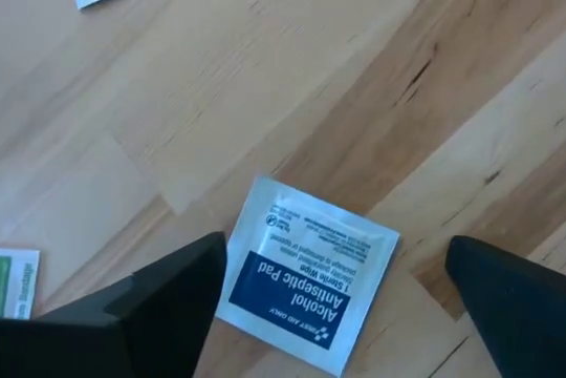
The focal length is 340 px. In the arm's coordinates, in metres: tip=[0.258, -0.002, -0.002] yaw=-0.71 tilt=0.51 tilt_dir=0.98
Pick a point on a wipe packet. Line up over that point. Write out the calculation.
Wipe packet: at (310, 251)
Going straight down, the gripper lands at: (346, 251)
Offset right in the image ≈ -0.011 m
Offset up in the image ≈ -0.001 m
Image right, in the arm's axes = (cos(yaw), sin(yaw)) = (cos(-0.71), sin(-0.71)) = (0.758, -0.652)
Image up, in the arm's axes = (-sin(yaw), cos(yaw)) = (0.652, 0.758)
Move = offset right × image right + offset up × image up = -0.011 × (0.758, -0.652) + (-0.001) × (0.652, 0.758) = (-0.009, 0.006) m
New position = tip + move = (0.258, -0.002) + (-0.009, 0.006) = (0.249, 0.004) m
Length of the move = √((-0.009)² + 0.006²) = 0.011 m
Lined up already (within 0.02 m)? 0.011 < 0.02, so yes
